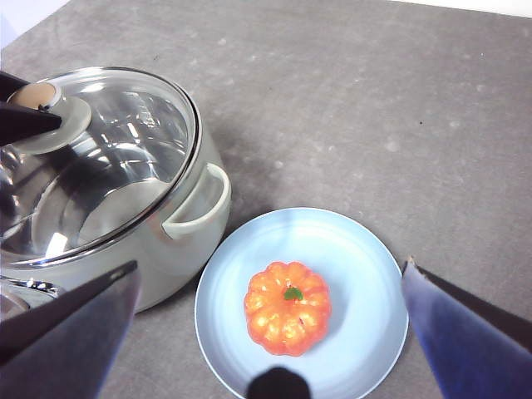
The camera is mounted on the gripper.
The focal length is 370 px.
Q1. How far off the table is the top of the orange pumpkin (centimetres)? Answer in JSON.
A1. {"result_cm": 6.1}

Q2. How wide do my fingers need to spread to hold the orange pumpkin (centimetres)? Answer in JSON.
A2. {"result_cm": 7.4}

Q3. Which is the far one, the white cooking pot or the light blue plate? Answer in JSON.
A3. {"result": "white cooking pot"}

